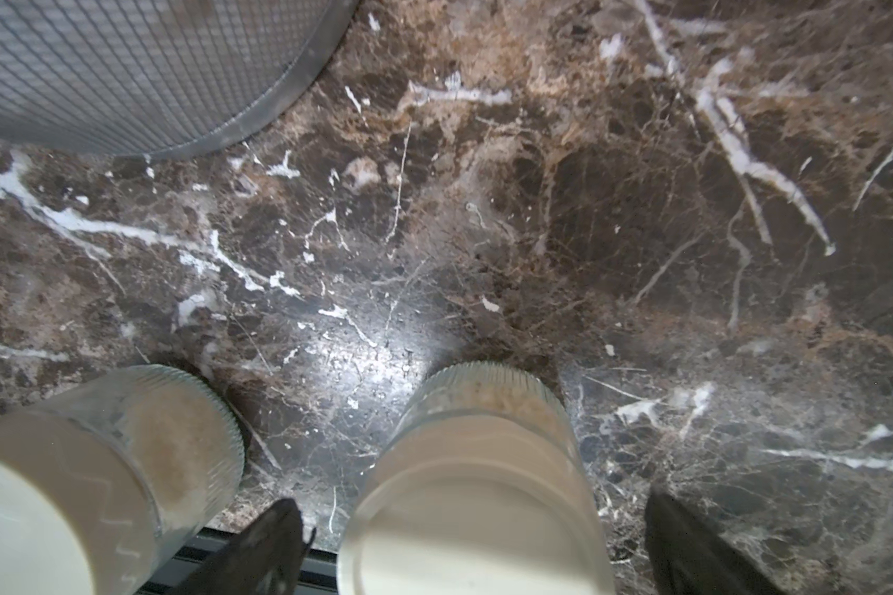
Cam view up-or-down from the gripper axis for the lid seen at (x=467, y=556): Down
